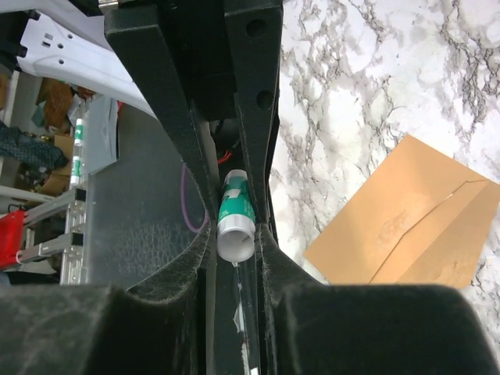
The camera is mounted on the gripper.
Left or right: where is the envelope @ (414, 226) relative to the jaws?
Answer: right
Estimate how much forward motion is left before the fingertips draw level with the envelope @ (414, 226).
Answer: 127 millimetres
